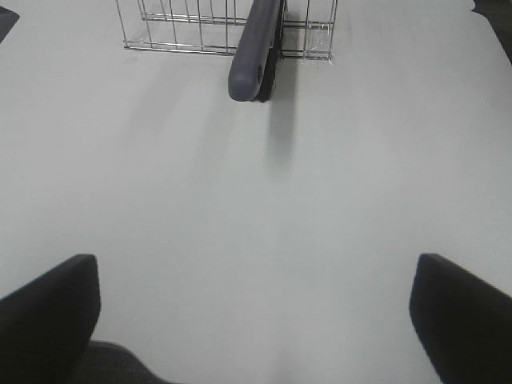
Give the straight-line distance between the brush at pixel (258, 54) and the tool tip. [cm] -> 28.2
